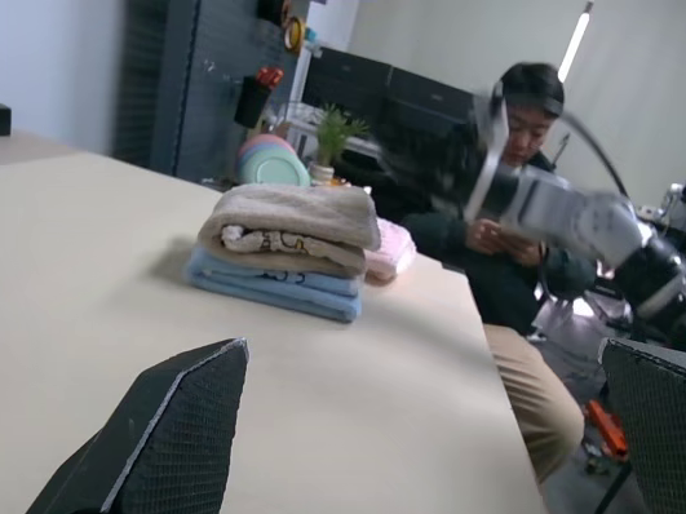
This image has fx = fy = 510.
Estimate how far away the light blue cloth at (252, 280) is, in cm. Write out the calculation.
True span ≈ 16.2 cm
Edges: (186, 267), (361, 302)
Span in the image = √((361 − 186)² + (302 − 267)²) = 178 px
Depth = focal length × true span ÷ span in the image = 510 × 16.2 ÷ 178 = 46.4 cm
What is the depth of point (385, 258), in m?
0.617
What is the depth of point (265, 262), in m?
0.458
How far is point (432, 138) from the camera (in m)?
0.467
